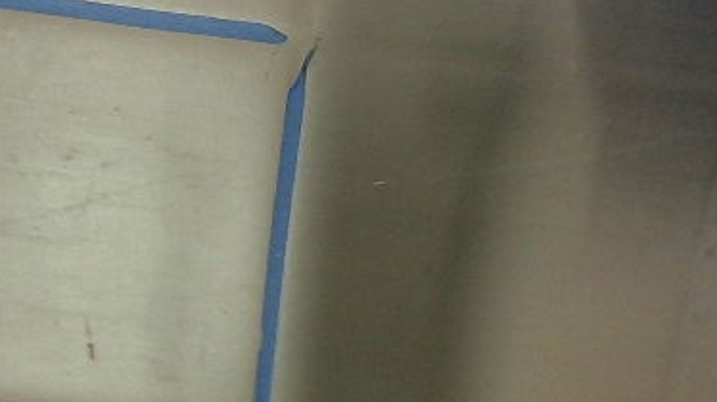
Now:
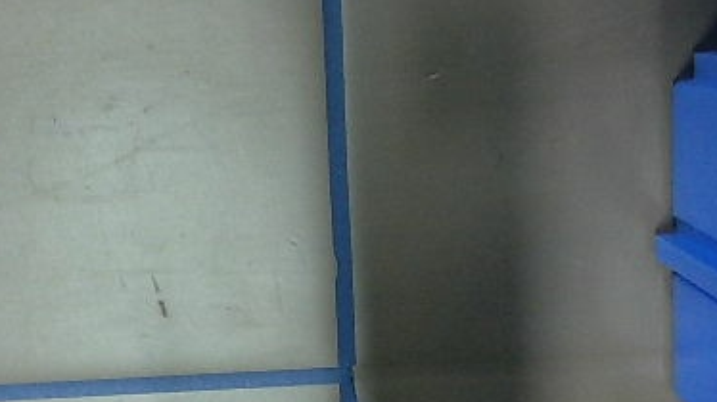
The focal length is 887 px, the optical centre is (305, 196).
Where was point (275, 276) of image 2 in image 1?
[201, 339]
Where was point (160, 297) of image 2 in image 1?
[89, 340]
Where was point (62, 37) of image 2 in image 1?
[35, 85]
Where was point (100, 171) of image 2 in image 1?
[51, 215]
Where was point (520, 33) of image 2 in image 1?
[466, 158]
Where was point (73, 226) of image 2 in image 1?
[17, 262]
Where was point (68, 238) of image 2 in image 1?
[9, 272]
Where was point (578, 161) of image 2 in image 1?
[497, 282]
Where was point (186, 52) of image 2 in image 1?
[152, 120]
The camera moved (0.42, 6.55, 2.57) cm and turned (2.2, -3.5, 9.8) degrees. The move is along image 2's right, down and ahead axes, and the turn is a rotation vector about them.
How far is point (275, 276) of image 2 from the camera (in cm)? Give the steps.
In image 1: (201, 339)
Lens distortion: small
Without the rotation = (201, 339) rotated by (-2.2, 3.5, -9.8) degrees = (284, 384)
Parallax in y = 384 − 276 = 108 px
Pixels from centre = 384 − 196 = 188 px
Depth = (focal length × move down − pixels from centre × move ahead) ÷ parallax = (887 × 6.55 − 188 × 2.57) ÷ 108 = (5809.85 − 483.16) ÷ 108 = 5326.69 ÷ 108 = 49.3 cm
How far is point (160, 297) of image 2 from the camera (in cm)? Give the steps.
In image 1: (89, 340)
Lens distortion: small
Without the rotation = (89, 340) rotated by (-2.2, 3.5, -9.8) degrees = (174, 403)
Parallax in y = 403 − 297 = 106 px
Pixels from centre = 403 − 196 = 207 px
Depth = (focal length × move down − pixels from centre × move ahead) ÷ parallax = (887 × 6.55 − 207 × 2.57) ÷ 106 = (5809.85 − 531.99) ÷ 106 = 5277.86 ÷ 106 = 49.8 cm
